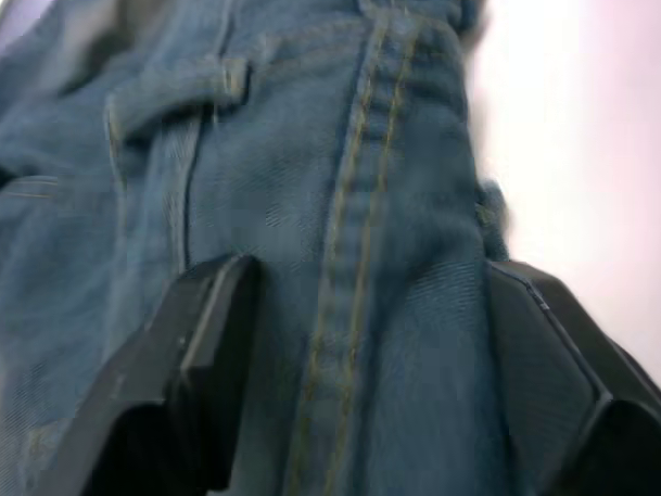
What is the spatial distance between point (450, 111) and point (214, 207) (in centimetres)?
6.1

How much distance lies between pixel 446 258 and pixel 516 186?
0.04 meters

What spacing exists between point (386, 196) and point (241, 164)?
0.04 metres

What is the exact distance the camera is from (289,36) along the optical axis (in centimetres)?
10.7

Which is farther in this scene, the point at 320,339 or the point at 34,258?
the point at 34,258

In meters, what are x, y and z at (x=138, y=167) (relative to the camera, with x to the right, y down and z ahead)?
(-0.055, -0.023, 0.120)

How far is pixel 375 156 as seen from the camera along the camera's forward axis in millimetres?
93

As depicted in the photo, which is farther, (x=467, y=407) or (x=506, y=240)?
(x=506, y=240)

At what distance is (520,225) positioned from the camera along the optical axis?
107 mm

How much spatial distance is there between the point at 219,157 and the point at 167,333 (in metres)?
0.05

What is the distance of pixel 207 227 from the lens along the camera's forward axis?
102 millimetres

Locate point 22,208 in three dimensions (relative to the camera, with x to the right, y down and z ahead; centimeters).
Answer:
(-10.6, -1.3, 14.5)

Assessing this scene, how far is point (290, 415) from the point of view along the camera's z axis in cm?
8.4

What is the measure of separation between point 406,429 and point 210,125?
3.33 inches

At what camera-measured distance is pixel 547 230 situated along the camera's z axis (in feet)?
0.34

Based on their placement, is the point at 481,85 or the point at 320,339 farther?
the point at 481,85

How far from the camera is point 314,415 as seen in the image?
0.08m

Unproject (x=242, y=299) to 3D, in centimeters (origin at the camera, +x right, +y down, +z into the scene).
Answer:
(-1.7, 1.0, 8.1)

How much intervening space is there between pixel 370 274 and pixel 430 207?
20 mm

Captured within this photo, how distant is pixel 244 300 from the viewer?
82 mm

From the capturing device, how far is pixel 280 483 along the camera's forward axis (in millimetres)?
82
